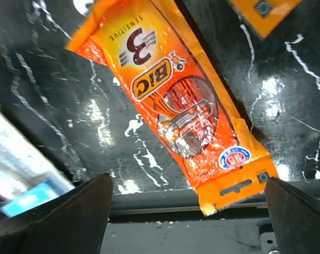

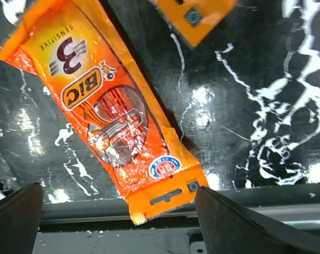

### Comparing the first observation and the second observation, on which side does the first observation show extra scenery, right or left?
left

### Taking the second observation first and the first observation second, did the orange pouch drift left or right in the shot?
right

